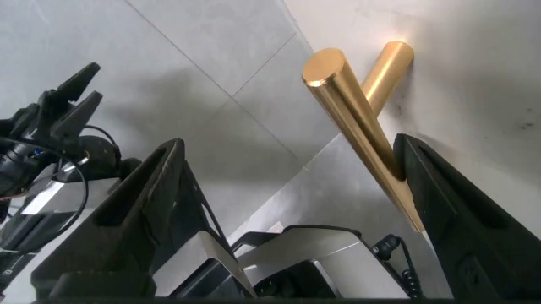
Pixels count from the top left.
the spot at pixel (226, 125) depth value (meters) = 0.66
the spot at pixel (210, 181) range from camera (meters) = 0.77
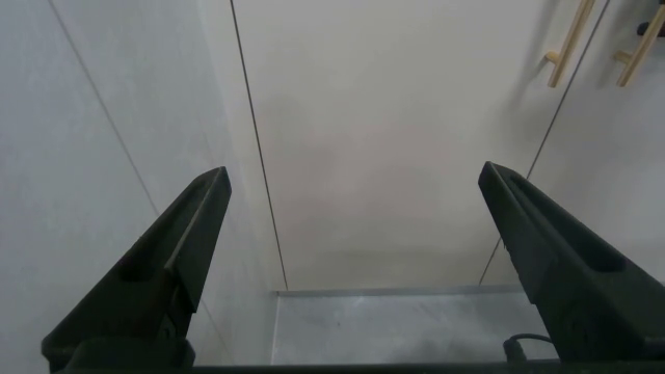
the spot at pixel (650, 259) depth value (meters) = 0.64
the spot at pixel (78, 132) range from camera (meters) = 0.16
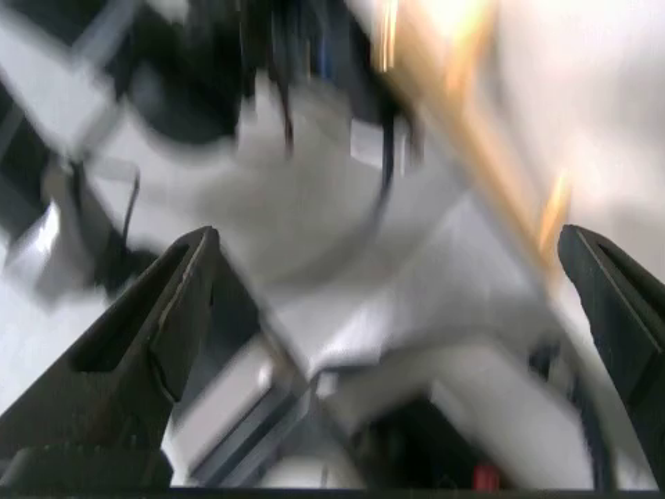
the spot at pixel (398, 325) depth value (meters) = 0.94
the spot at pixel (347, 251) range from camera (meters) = 0.84
